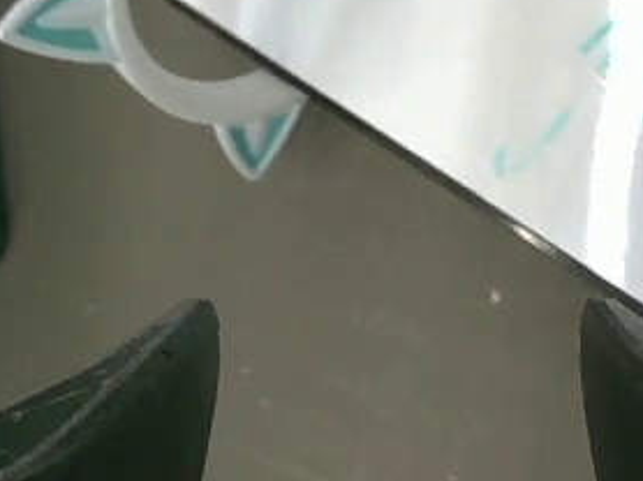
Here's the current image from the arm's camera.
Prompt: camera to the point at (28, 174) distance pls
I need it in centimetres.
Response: approximately 62 cm

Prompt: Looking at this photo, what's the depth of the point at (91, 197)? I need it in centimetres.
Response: approximately 59 cm

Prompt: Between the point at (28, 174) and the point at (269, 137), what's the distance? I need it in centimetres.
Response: approximately 23 cm

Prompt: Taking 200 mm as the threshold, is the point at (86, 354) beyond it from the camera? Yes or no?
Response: yes

